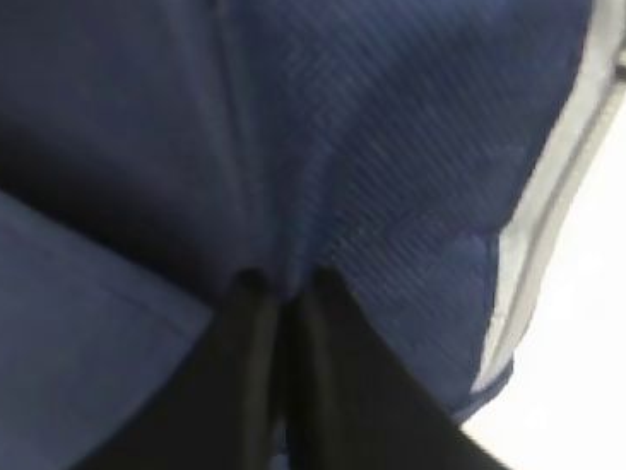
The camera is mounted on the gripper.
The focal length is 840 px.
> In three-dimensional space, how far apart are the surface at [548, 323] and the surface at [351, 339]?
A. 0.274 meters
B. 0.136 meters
A
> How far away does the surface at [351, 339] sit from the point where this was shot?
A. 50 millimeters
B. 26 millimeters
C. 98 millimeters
C
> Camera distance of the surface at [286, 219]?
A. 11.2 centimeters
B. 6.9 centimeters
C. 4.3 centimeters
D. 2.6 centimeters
A
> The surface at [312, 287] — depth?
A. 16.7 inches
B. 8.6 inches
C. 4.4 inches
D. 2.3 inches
C
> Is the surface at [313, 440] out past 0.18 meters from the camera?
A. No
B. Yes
A
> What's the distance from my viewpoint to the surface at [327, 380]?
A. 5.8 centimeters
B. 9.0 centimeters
B
